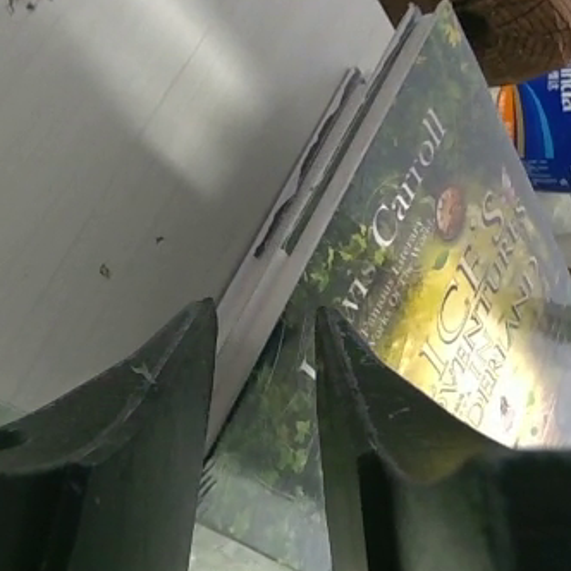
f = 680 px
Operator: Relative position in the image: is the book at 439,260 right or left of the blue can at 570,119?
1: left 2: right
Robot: 1
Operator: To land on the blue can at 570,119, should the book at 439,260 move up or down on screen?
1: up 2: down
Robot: 1
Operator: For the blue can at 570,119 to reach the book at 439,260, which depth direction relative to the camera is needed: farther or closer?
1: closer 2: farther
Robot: 1
